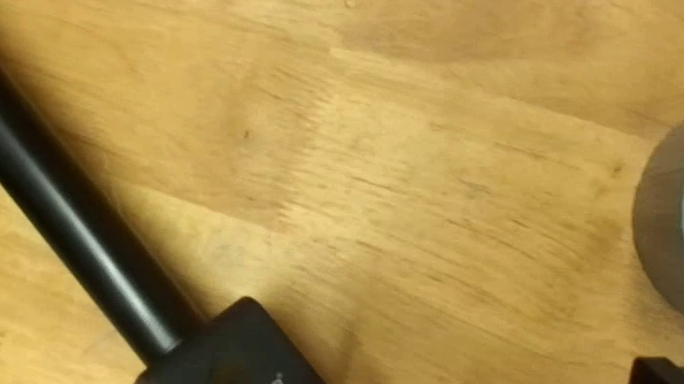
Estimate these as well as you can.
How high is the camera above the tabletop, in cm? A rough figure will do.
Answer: It's 28 centimeters up.
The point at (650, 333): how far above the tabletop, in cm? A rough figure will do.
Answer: Its height is 0 centimeters.
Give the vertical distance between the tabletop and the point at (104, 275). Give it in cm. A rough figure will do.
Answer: Its height is 4 centimeters.
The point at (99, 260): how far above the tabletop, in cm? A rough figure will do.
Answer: Its height is 4 centimeters.
